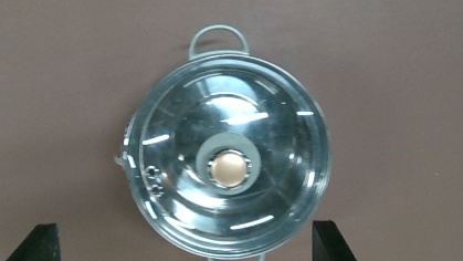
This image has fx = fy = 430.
**Find the true width of the pot at (225, 159).**
roughly 23.8cm

**From the camera, how far is the pot at (225, 159)?**
The pot at (225, 159) sits about 45.2cm away.

